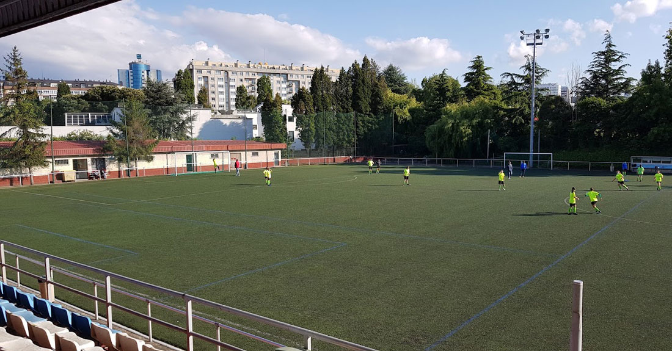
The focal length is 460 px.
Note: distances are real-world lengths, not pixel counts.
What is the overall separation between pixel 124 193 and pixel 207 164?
20.7 m

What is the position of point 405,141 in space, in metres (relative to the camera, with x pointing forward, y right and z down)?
(72.19, 11.01, -5.39)

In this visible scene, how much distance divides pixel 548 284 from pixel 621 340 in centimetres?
309

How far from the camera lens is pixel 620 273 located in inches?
456

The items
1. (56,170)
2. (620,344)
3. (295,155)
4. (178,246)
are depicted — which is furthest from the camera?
(295,155)

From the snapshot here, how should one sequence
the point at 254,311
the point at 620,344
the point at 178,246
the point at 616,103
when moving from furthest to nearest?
the point at 616,103 → the point at 178,246 → the point at 254,311 → the point at 620,344

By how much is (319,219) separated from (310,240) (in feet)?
13.1

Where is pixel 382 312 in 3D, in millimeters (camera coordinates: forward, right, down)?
(9172, 935, 2737)

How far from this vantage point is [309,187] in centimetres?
3294

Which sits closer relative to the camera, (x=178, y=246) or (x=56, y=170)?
(x=178, y=246)

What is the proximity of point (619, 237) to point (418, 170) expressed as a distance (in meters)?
34.2

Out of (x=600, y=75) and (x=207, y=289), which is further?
(x=600, y=75)

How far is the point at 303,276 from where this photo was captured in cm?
1168

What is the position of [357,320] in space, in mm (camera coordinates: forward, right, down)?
(8781, 415, 2773)

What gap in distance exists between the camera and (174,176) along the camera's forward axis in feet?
148

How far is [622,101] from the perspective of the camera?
53.7m

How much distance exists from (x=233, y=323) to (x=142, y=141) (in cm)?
3987

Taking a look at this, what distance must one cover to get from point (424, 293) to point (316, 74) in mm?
68355

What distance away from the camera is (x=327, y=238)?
15.9 meters

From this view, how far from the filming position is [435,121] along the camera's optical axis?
69500 millimetres

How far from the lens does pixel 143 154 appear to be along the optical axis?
4438 centimetres

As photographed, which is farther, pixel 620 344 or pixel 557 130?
pixel 557 130

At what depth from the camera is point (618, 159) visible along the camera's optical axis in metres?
48.1
